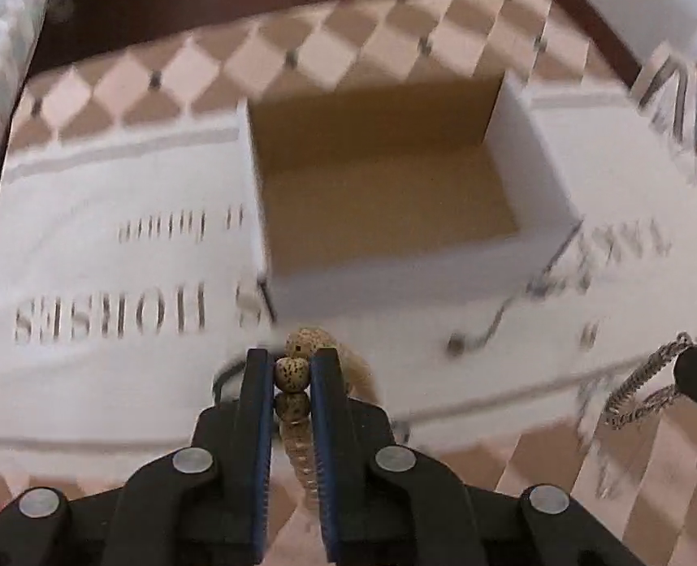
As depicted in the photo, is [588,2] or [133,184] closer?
[133,184]

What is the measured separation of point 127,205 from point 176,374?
0.440 ft

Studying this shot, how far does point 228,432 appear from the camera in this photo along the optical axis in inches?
3.63

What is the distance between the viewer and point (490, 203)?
343mm

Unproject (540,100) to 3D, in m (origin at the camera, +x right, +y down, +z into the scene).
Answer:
(0.170, -0.152, 0.388)

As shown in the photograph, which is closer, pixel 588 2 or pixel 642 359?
pixel 642 359

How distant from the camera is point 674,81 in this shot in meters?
0.615

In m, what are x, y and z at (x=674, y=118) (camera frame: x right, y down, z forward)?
(0.571, -0.260, 0.689)

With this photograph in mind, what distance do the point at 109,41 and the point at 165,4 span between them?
191 mm

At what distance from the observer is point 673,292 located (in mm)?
320

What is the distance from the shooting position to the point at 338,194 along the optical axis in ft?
1.118

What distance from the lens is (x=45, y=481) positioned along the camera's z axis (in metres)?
0.254

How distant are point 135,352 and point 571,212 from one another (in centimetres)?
27.5

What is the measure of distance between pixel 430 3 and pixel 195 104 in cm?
25.6

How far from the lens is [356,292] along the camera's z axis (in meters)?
0.276

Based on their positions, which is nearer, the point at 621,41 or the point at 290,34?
the point at 290,34

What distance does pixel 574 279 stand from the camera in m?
0.322

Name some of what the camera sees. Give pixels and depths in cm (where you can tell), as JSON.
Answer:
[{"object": "open white cardboard box", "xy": [391, 184], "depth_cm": 34.6}, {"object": "silver chain", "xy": [642, 388]}, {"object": "tan beaded bracelet", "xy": [293, 373]}]
